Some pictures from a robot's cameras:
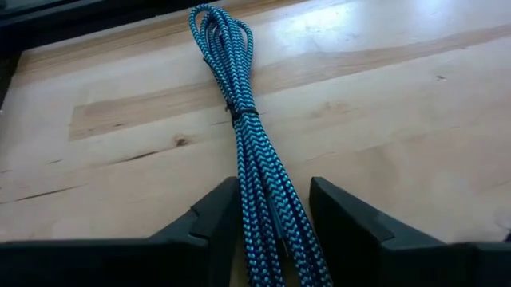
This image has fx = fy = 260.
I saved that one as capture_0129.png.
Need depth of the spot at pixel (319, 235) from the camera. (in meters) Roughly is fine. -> 0.09
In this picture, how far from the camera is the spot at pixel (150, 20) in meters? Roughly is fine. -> 0.18
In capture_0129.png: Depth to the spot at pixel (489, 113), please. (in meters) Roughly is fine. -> 0.11
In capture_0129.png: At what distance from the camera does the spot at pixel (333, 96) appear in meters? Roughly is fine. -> 0.13
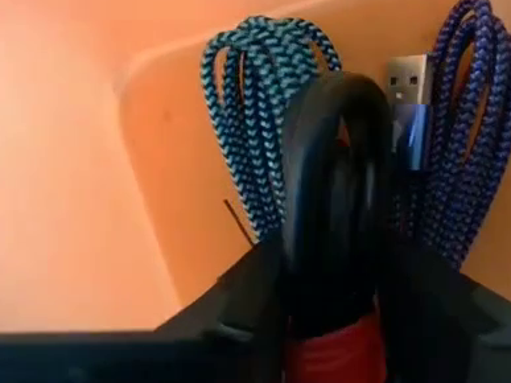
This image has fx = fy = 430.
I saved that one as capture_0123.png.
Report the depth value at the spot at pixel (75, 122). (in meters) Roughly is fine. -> 0.13
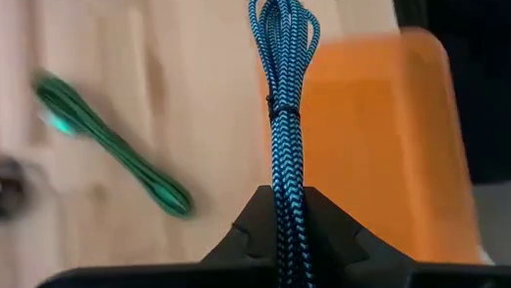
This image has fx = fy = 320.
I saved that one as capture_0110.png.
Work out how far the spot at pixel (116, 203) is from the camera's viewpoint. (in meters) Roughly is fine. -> 0.27
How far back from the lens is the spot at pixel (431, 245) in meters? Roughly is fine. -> 0.26
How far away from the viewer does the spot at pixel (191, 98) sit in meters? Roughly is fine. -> 0.28
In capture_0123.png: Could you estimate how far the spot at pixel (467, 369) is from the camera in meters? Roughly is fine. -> 0.06
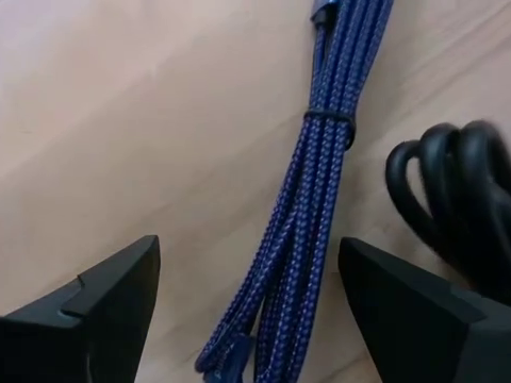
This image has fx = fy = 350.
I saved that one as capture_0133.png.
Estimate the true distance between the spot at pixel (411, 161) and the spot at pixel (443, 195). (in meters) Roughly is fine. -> 0.02
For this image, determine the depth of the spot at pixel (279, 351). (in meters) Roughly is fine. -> 0.10
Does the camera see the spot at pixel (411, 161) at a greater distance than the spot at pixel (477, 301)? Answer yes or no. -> Yes
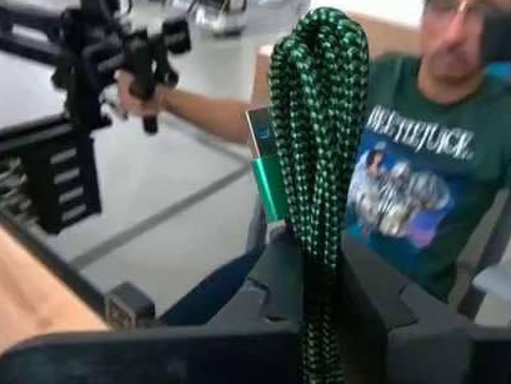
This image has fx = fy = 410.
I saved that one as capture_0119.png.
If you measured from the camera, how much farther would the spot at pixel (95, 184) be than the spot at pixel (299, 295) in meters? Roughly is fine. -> 0.78
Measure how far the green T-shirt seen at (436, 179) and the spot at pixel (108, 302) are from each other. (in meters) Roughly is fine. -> 0.54
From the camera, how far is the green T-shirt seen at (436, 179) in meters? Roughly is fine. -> 0.68
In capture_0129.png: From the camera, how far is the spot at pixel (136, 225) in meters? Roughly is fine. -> 0.11
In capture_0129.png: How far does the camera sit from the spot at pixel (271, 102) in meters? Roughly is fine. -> 0.13
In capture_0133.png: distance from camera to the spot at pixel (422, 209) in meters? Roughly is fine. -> 0.10
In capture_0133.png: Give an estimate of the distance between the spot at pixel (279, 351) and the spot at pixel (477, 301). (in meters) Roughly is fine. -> 0.05
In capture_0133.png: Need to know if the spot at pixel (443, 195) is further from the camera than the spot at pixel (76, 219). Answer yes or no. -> No
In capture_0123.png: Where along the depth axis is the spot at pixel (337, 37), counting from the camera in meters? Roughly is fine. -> 0.11
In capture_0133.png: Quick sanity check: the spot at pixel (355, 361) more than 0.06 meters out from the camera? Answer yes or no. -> Yes
